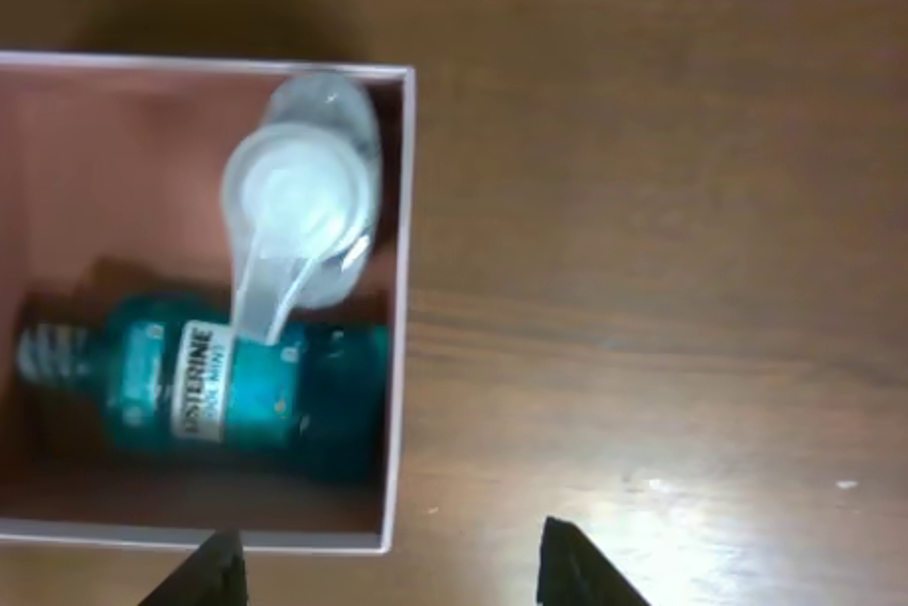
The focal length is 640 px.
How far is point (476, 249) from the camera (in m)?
0.332
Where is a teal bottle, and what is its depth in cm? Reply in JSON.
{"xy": [198, 389], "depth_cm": 30.8}
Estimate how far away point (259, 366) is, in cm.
31.0
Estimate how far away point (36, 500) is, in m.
0.295
